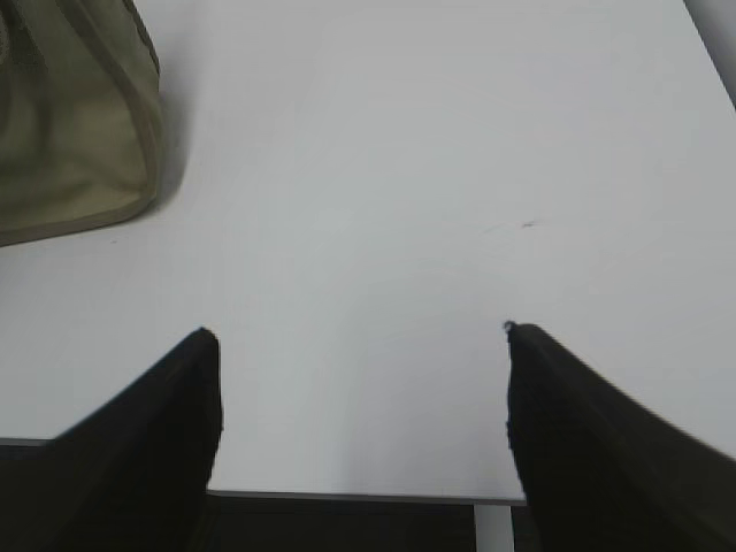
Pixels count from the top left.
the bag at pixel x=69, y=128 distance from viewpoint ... 15 in
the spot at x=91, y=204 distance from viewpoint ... 16 in
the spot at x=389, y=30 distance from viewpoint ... 20 in
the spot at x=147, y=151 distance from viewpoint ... 15 in
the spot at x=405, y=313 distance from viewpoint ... 14 in
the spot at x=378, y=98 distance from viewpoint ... 18 in
